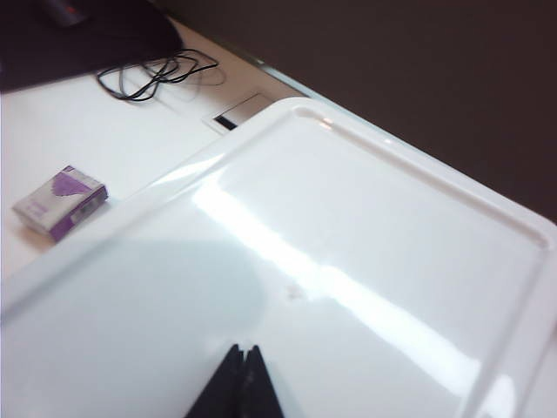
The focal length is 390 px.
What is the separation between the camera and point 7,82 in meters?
0.549

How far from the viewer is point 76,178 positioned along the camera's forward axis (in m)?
0.422

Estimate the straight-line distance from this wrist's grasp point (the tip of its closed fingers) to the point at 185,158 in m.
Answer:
0.432

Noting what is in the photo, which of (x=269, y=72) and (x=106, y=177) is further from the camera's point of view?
(x=269, y=72)

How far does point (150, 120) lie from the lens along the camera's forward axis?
541 millimetres

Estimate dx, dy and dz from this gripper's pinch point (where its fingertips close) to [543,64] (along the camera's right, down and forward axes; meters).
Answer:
(0.240, -0.165, 0.256)

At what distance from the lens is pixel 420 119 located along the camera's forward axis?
476 millimetres

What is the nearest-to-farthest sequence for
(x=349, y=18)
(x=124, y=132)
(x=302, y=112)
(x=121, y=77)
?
(x=302, y=112)
(x=349, y=18)
(x=124, y=132)
(x=121, y=77)

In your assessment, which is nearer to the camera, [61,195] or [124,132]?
[61,195]

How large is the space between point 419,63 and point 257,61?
28.2cm

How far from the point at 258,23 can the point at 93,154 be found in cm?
28.7

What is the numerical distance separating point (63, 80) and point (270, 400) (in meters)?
0.637

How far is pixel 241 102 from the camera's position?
57.9cm

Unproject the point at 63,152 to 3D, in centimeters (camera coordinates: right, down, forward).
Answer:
(-27.1, -6.8, 49.1)

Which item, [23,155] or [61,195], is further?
[23,155]

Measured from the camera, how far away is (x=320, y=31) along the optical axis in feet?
1.628

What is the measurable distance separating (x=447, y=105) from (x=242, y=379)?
0.429 meters

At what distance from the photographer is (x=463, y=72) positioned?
406 millimetres

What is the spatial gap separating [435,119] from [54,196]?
0.425 meters

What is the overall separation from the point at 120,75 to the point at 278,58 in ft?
0.788

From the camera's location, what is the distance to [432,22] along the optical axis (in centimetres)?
39.5

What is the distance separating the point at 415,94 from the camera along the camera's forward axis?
0.459 meters

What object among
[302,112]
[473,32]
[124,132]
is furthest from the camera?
[124,132]

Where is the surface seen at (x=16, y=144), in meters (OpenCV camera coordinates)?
(-0.332, -0.079, 0.494)

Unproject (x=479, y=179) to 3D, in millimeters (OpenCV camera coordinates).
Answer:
(234, -33, 475)

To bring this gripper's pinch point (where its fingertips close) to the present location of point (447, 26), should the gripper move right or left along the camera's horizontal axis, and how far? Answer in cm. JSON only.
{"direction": "right", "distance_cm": 16.9}
